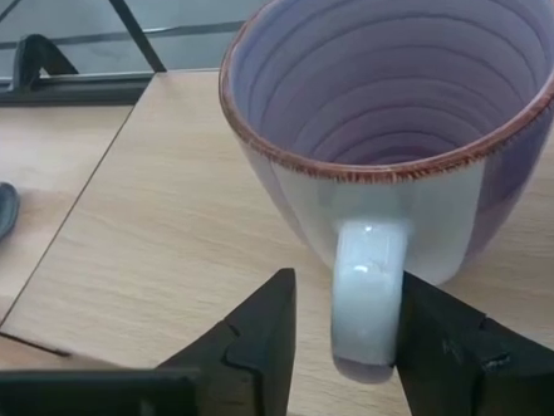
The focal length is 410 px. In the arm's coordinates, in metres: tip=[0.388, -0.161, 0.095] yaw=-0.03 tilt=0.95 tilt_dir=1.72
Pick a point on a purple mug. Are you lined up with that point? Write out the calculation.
Purple mug: at (401, 97)
Going straight down, the gripper lands at: (341, 281)
Gap right in the image ~ 0.024 m
Gap up in the image ~ 0.071 m
Image right, in the arm's axes = (cos(yaw), sin(yaw)) = (cos(-0.03), sin(-0.03)) = (1.000, -0.030)
Image up, in the arm's axes = (-sin(yaw), cos(yaw)) = (0.030, 1.000)
Move = gap right * image right + gap up * image up = 0.024 * (1.000, -0.030) + 0.071 * (0.030, 1.000) = (0.026, 0.070) m
Goal = tip + move = (0.388, -0.161) + (0.026, 0.070) = (0.414, -0.091) m
Distance to move = sqrt(0.026**2 + 0.070**2) = 0.075 m
Lined up (within 0.02 m)? 0.075 >= 0.02, so no
